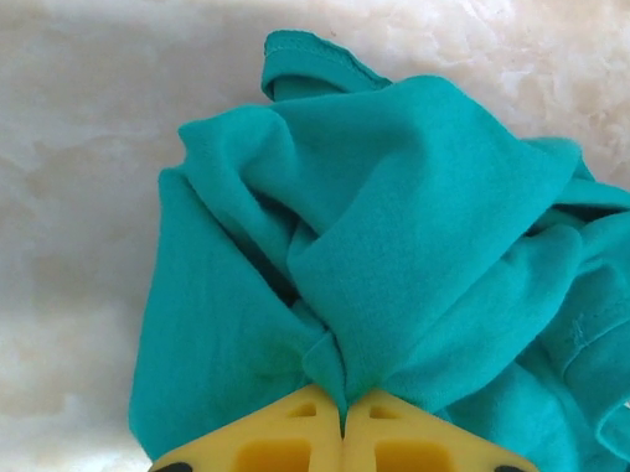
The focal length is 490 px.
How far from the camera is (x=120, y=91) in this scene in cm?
18.2

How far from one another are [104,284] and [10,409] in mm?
49

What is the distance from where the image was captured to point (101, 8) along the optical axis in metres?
0.182

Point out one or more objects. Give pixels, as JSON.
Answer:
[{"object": "t-shirt", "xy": [409, 219]}]

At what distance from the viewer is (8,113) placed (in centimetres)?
16.9

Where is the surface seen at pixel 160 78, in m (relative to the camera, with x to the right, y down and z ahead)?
(-0.059, -0.060, 0.188)

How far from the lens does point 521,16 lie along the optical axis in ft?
0.848

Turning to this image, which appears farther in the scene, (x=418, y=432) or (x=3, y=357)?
(x=3, y=357)

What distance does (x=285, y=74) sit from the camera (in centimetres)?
17.3

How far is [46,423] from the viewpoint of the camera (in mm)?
166

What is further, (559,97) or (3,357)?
(559,97)

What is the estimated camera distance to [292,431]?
0.241 ft

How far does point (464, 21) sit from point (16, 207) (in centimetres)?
21.7

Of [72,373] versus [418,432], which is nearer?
[418,432]

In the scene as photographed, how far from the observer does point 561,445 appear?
128 mm

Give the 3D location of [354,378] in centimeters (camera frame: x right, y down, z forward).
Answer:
(0.7, 2.5, 8.7)

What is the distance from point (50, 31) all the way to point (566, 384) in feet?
0.663

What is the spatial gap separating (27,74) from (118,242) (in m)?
0.065
